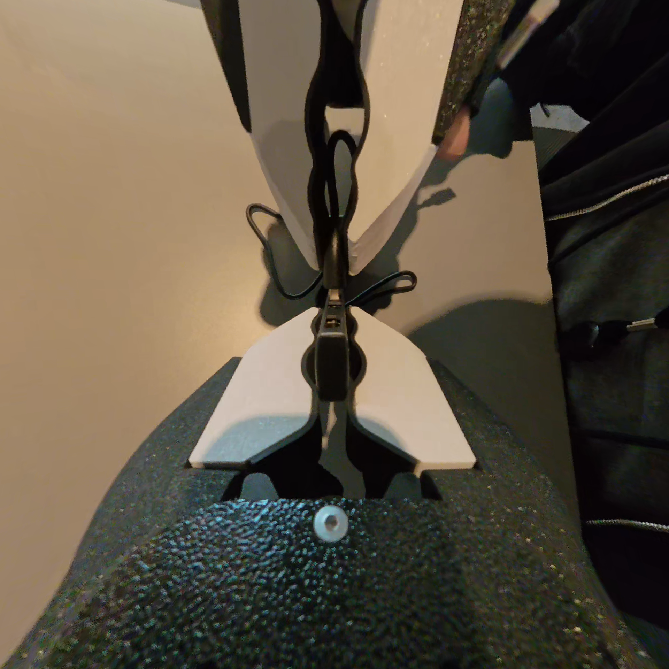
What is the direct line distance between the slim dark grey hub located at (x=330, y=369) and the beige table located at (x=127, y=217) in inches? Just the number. 8.2
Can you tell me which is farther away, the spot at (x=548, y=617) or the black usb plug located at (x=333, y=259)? black usb plug located at (x=333, y=259)
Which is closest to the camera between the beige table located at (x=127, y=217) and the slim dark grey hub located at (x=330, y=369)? slim dark grey hub
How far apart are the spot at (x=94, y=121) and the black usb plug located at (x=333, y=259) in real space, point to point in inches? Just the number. 9.3
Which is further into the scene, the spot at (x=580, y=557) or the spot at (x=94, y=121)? spot at (x=94, y=121)
